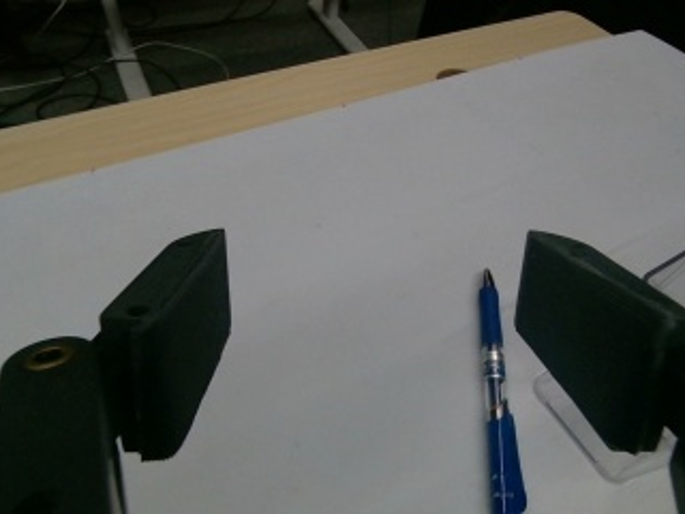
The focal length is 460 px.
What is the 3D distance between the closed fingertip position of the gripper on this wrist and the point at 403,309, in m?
0.169

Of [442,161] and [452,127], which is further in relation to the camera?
[452,127]

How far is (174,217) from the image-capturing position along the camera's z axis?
0.305 meters

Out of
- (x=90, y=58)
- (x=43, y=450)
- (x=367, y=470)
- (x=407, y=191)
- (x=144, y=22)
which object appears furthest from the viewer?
(x=144, y=22)

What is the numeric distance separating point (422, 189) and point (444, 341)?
0.121 meters

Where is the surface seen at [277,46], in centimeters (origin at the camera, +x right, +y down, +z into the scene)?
(-23.8, -77.2, 168.8)

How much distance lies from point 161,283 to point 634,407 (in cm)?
8.1

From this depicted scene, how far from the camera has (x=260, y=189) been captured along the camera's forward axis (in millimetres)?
326

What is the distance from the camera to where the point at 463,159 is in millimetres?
363

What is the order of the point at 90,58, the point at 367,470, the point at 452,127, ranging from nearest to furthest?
the point at 367,470
the point at 452,127
the point at 90,58

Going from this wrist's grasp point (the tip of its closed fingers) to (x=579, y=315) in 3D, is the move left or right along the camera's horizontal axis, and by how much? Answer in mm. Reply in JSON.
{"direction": "right", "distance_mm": 33}

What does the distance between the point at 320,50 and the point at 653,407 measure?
1.814 metres

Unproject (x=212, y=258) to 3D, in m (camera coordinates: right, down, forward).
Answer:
(-0.025, 0.000, 0.091)

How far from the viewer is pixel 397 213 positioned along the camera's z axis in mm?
323

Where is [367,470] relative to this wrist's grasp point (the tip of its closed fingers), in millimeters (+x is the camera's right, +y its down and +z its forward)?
(1, 96, 110)

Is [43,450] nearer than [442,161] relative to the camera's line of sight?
Yes

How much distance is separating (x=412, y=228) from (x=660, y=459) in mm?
187

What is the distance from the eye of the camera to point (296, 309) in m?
0.272

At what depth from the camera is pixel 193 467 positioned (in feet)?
0.711

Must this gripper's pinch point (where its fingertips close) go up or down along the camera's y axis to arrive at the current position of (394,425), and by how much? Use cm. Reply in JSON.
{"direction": "down", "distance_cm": 7.9}

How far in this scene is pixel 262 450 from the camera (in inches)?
8.81

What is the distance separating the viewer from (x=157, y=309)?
7.2 centimetres

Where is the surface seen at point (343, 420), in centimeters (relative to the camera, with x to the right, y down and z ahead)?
(0.1, 8.3, 23.6)

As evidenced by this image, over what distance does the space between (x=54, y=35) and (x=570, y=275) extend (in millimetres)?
1981

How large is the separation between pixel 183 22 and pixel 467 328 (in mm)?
1847

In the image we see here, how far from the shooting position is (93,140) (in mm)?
372

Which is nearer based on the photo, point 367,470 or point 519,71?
point 367,470
